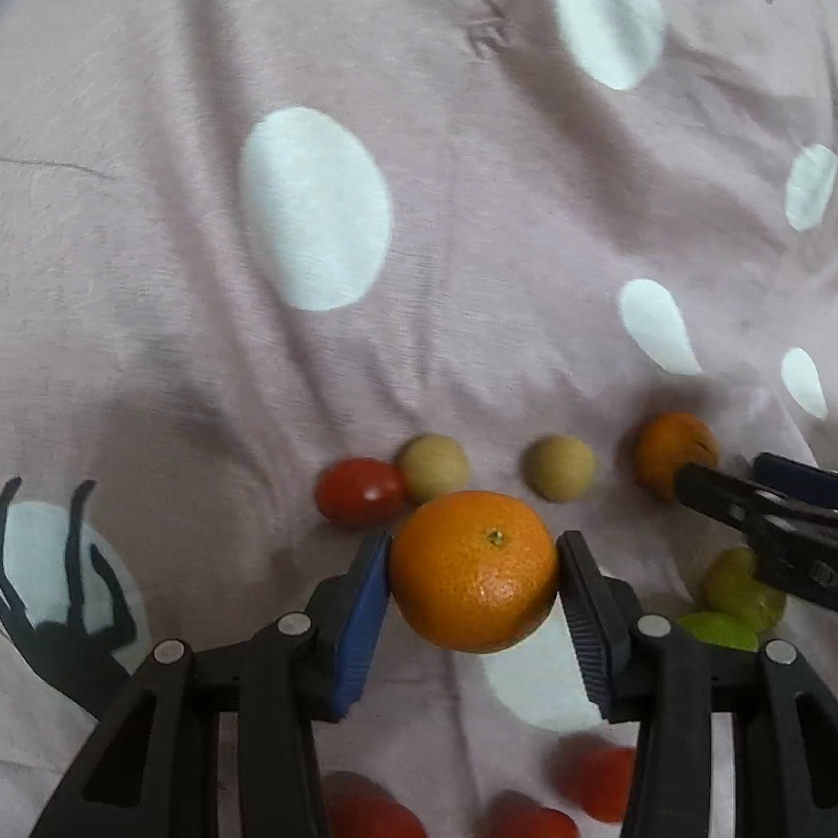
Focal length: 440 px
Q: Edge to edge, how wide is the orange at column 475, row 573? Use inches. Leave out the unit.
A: 1.6
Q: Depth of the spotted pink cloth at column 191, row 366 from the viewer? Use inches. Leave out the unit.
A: 4.3
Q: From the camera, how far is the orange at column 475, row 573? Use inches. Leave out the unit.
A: 3.7
